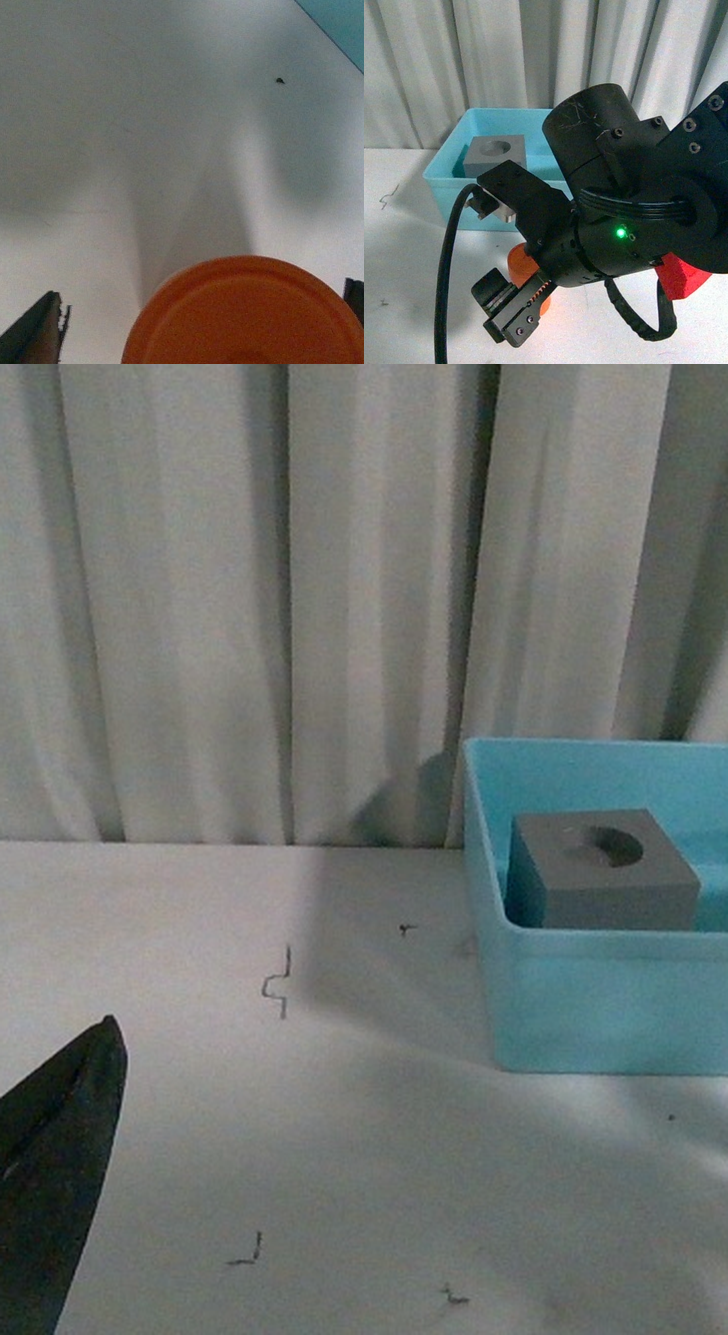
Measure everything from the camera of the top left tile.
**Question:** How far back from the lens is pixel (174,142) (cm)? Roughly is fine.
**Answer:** 15

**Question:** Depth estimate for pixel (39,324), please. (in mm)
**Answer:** 85

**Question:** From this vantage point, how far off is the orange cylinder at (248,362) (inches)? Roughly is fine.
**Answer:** 3

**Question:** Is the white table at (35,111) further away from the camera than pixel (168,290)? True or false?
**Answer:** true

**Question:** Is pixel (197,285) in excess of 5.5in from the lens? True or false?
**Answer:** false

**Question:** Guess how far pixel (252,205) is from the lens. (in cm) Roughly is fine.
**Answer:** 15

